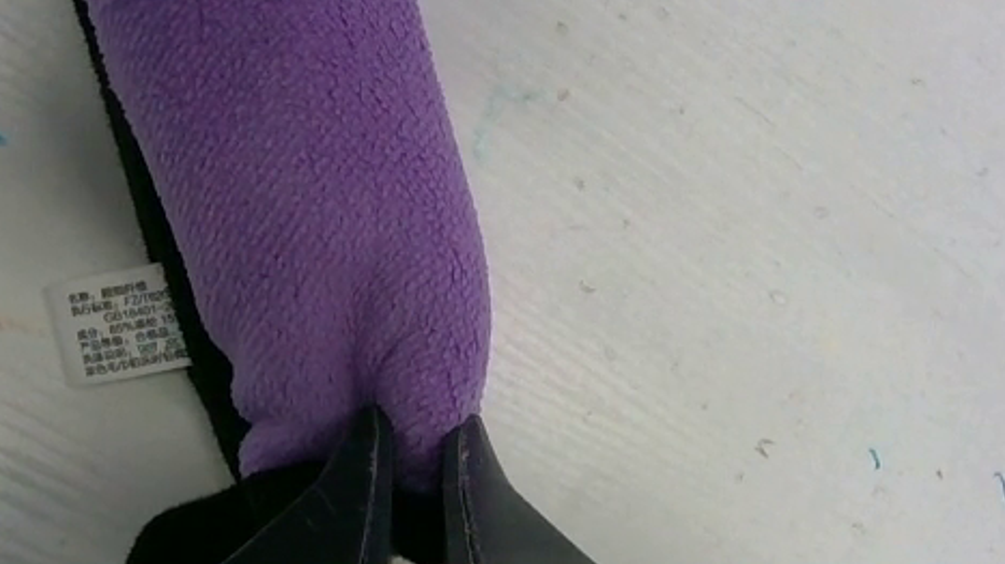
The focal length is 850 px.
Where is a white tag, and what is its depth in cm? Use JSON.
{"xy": [117, 330], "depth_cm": 16.5}
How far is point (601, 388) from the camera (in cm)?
19.0
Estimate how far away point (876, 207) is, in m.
0.212
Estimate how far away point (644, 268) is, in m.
0.194
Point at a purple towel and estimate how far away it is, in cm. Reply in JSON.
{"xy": [255, 13], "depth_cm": 13.1}
